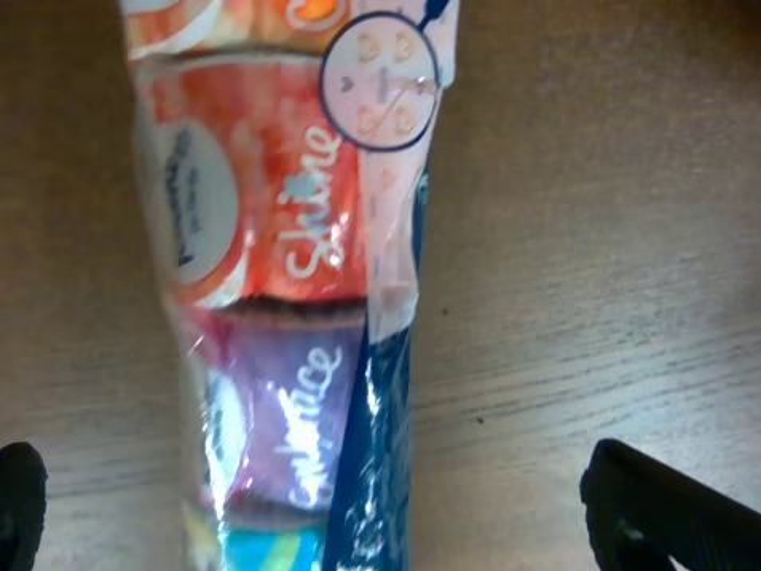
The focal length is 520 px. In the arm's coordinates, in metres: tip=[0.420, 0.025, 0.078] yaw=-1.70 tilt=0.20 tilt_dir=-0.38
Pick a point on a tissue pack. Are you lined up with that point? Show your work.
Tissue pack: pixel (284, 273)
Where the gripper would land: (323, 402)
Offset right in the image ≈ -0.008 m
Offset up in the image ≈ 0.030 m
Image right, in the arm's axes = (cos(yaw), sin(yaw)) = (cos(-1.70), sin(-1.70)) = (-0.129, -0.992)
Image up, in the arm's axes = (-sin(yaw), cos(yaw)) = (0.992, -0.129)
Move = offset right × image right + offset up × image up = -0.008 × (-0.129, -0.992) + 0.030 × (0.992, -0.129) = (0.031, 0.004) m
New position = tip + move = (0.420, 0.025) + (0.031, 0.004) = (0.451, 0.029) m
Length of the move = √(0.031² + 0.004²) = 0.031 m
Lined up (within 0.02 m)? 0.031 ≥ 0.02, so no
